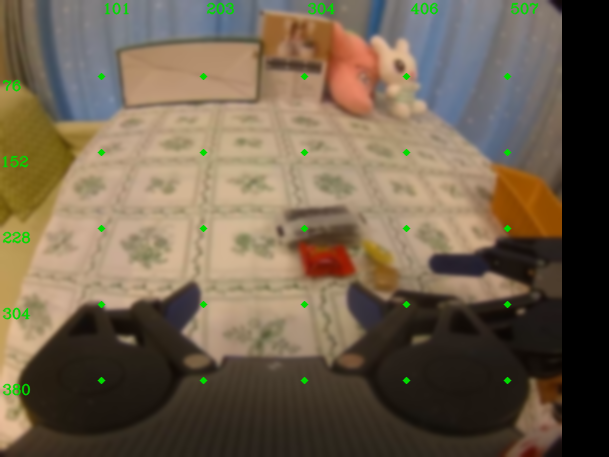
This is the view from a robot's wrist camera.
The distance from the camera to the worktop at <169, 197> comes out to 26.7 centimetres.
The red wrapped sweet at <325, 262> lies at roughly 20.8 centimetres from the camera.
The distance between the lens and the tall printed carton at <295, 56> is 43.1 centimetres.
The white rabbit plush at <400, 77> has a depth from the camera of 44.6 centimetres.
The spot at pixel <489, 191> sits 35.7 centimetres from the camera.
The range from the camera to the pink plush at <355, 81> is 45.7 centimetres.
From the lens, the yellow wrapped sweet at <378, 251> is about 22.7 centimetres away.
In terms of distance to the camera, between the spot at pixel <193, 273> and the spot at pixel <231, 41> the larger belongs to the spot at pixel <231, 41>.
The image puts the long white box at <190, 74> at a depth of 41.0 centimetres.
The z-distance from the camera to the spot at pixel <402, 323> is 7.6 centimetres.
